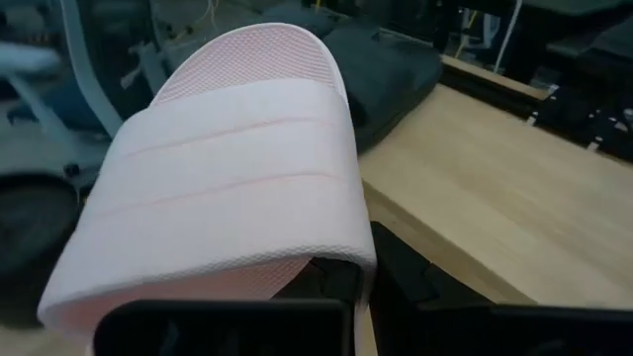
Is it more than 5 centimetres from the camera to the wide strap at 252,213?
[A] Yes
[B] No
A
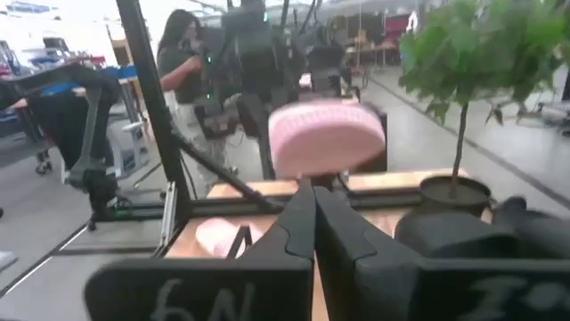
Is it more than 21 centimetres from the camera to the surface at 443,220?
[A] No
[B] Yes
B
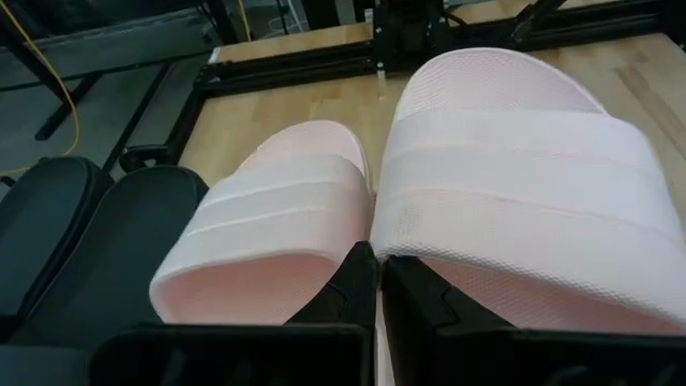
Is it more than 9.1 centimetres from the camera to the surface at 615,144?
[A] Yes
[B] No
A
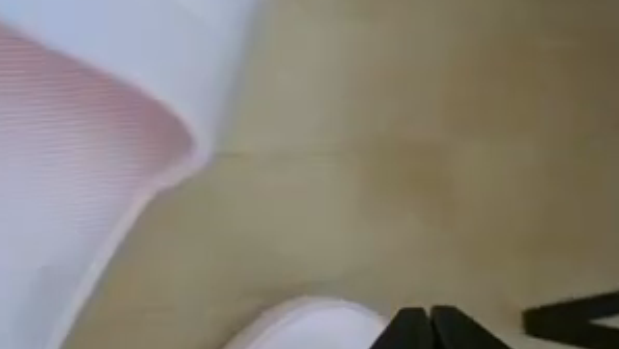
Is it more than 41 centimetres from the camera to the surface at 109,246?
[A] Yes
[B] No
B
